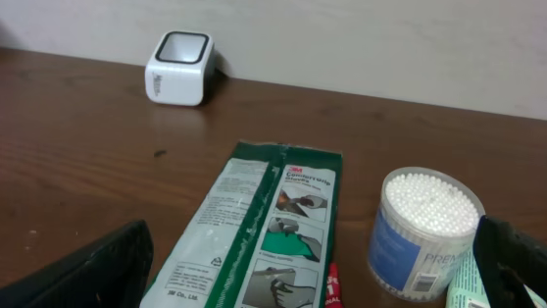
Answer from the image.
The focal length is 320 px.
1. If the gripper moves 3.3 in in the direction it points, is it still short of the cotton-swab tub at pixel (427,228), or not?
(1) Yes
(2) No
(1)
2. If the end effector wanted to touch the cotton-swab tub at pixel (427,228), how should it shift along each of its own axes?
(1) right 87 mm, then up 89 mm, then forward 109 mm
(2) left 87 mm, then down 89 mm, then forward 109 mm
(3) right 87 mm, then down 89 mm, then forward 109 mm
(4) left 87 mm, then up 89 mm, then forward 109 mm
(3)
